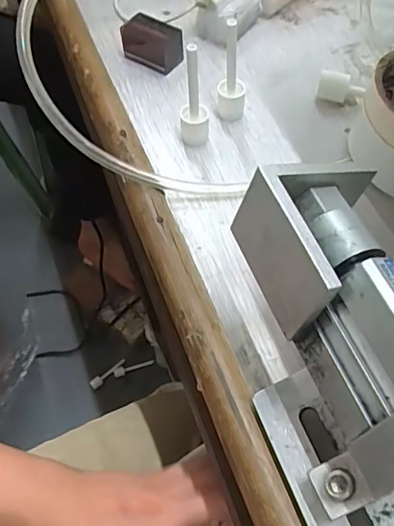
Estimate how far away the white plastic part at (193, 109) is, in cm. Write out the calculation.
Edges: (189, 43), (196, 147)
Physical span ≈ 6.5 cm
Span in pixels = √((196 − 189)² + (147 − 43)²) = 104 px
Focal length ≈ 500 px
Depth = focal length × physical span / span in pixels = 500 × 6.5 / 104 = 31.2 cm
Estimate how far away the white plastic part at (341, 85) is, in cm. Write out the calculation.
Edges: (318, 83), (364, 95)
Physical span ≈ 3.3 cm
Span in pixels = √((364 − 318)² + (95 − 83)²) = 48 px
Depth = focal length × physical span / span in pixels = 500 × 3.3 / 48 = 34.4 cm
